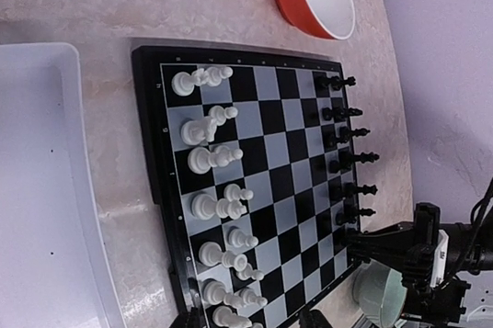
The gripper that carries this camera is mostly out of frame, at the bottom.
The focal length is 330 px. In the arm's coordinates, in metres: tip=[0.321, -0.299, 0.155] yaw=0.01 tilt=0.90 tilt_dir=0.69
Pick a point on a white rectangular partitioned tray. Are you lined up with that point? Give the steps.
White rectangular partitioned tray: pixel (37, 315)
Going straight down, the gripper lands at: (114, 262)
Gap right in the picture ~ -0.046 m
Gap up in the picture ~ -0.040 m
Picture right, in the arm's axes = (cos(yaw), sin(yaw)) = (cos(0.01), sin(0.01)) = (1.000, 0.010)
Picture up, in the arm's axes = (-sin(yaw), cos(yaw)) = (-0.010, 1.000)
Move = gap right * picture right + gap up * picture up = -0.046 * (1.000, 0.010) + (-0.040) * (-0.010, 1.000) = (-0.046, -0.040) m
Target = tip + move = (0.321, -0.299) + (-0.046, -0.040) = (0.275, -0.339) m
Distance to move = sqrt((-0.046)**2 + (-0.040)**2) = 0.061 m
Lined up (within 0.02 m)? 0.061 >= 0.02, so no
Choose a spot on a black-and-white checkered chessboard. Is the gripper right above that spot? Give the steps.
Black-and-white checkered chessboard: pixel (280, 129)
Going straight down, the gripper lands at: (114, 262)
Gap right in the picture ~ 0.170 m
Gap up in the picture ~ 0.096 m
Picture right, in the arm's axes = (cos(yaw), sin(yaw)) = (cos(0.01), sin(0.01)) = (1.000, 0.010)
Picture up, in the arm's axes = (-sin(yaw), cos(yaw)) = (-0.010, 1.000)
Move = gap right * picture right + gap up * picture up = 0.170 * (1.000, 0.010) + 0.096 * (-0.010, 1.000) = (0.169, 0.098) m
Target = tip + move = (0.321, -0.299) + (0.169, 0.098) = (0.490, -0.201) m
Distance to move = sqrt(0.169**2 + 0.098**2) = 0.195 m
Lined up (within 0.02 m)? 0.195 >= 0.02, so no
